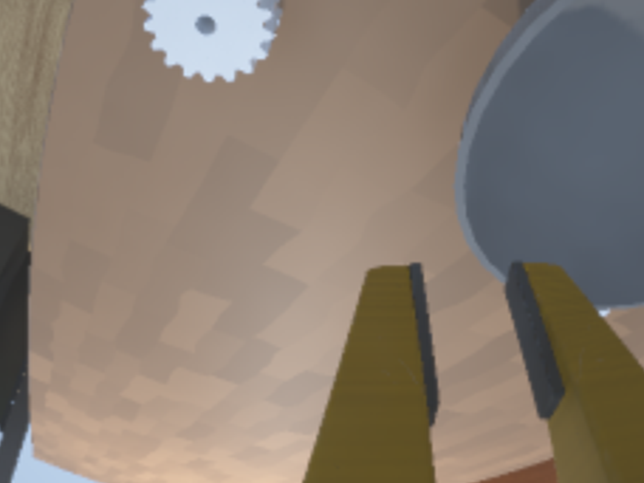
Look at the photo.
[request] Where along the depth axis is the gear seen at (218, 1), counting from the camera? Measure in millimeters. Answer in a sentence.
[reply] The gear seen at (218, 1) is at a depth of 143 millimeters.
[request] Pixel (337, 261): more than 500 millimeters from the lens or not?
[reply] Nope
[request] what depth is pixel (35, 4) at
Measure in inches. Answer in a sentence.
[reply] The z-distance from the camera to pixel (35, 4) is 38.8 inches.
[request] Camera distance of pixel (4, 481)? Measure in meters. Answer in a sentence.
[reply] Pixel (4, 481) sits 1.460 meters from the camera.
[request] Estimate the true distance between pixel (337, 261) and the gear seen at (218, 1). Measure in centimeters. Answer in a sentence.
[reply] The gear seen at (218, 1) lies at a distance from pixel (337, 261) of about 15.6 centimeters.
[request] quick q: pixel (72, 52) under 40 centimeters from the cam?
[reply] Yep
